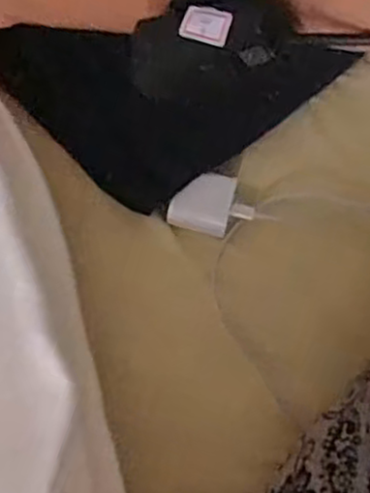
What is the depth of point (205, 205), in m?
0.517
